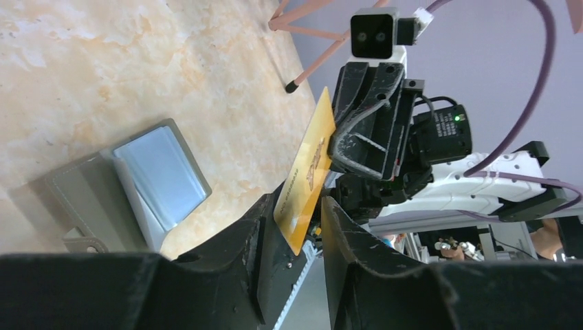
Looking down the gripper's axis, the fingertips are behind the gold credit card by 1.9 centimeters.
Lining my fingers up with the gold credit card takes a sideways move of 0.5 centimeters to the right.
